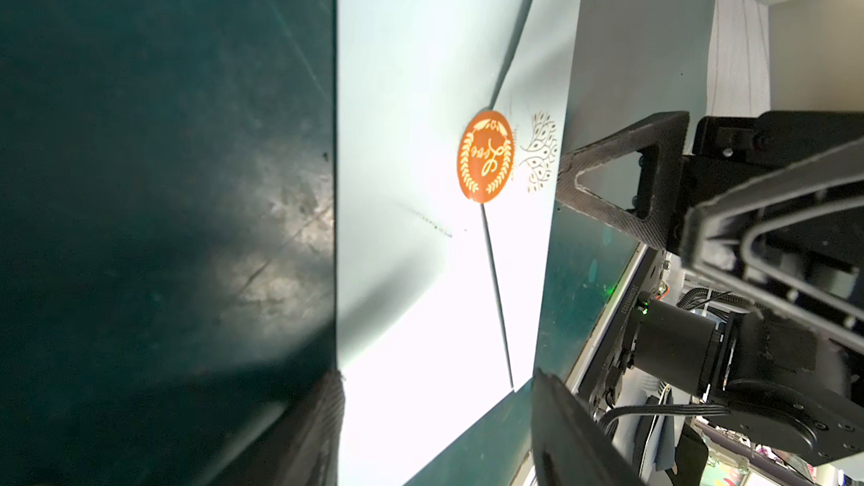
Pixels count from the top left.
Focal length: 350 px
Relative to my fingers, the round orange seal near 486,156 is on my right.
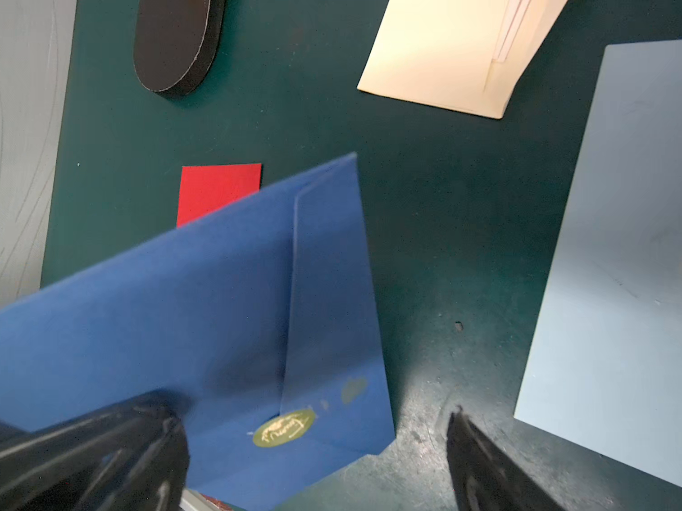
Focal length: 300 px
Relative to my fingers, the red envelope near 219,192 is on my left.
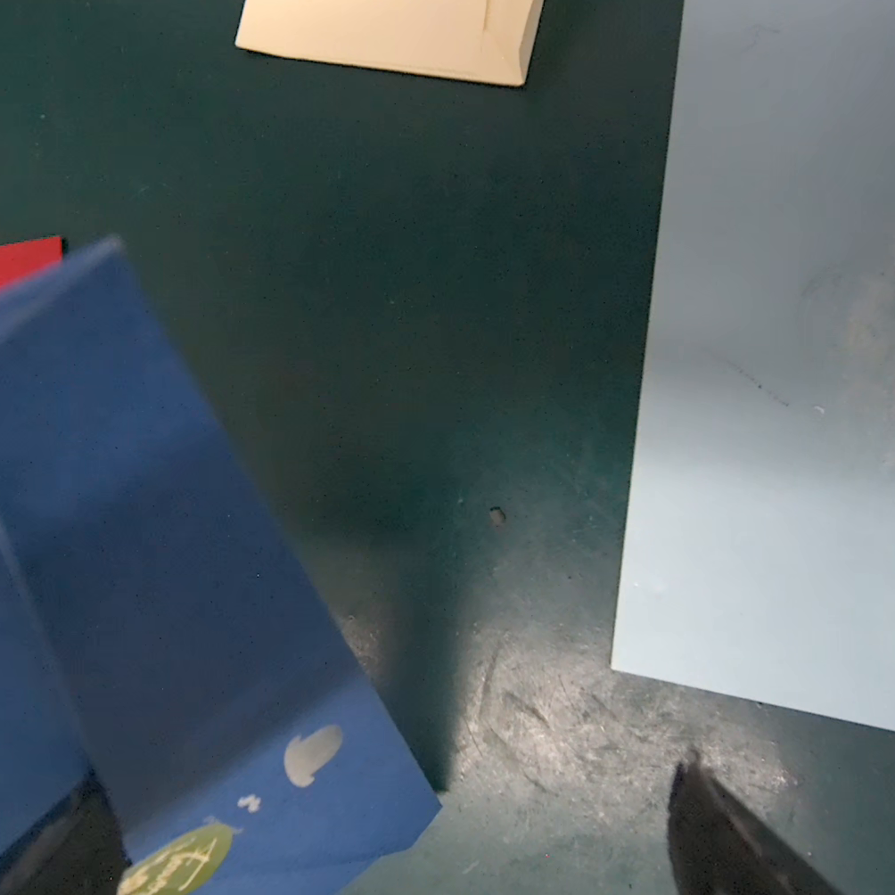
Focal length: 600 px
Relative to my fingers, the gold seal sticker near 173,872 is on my left.
